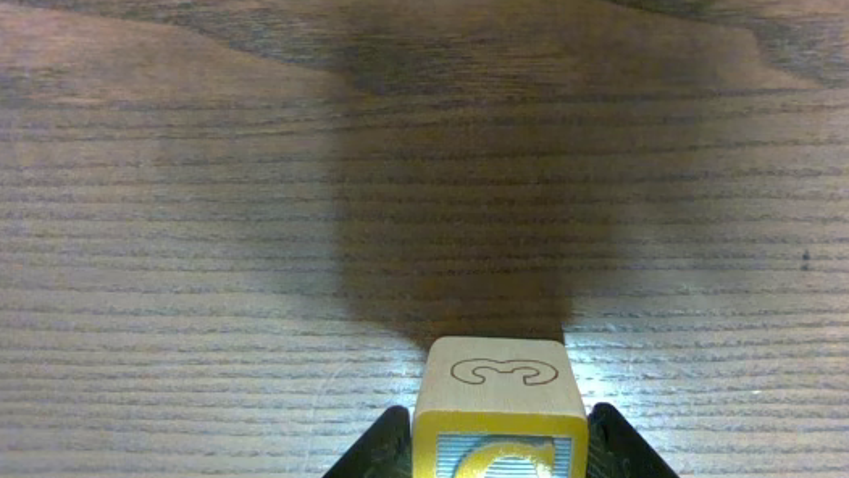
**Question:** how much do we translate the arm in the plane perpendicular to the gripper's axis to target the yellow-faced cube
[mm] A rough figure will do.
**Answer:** right by 2mm, up by 9mm

